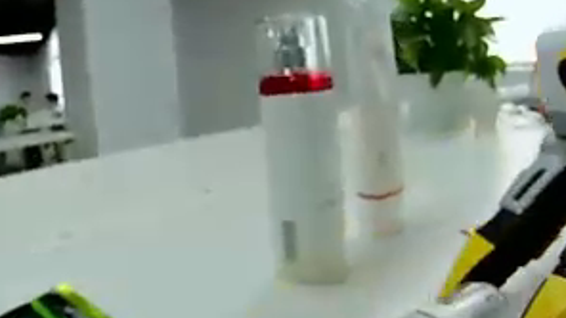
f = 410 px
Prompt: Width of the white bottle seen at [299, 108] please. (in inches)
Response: It's about 1.7 in across.

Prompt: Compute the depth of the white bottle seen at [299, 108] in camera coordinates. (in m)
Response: Roughly 0.229 m from the viewpoint.

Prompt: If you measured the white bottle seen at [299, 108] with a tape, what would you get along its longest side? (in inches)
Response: 6.4 in end to end.

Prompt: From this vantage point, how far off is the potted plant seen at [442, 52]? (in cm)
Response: I'd estimate 79.7 cm.

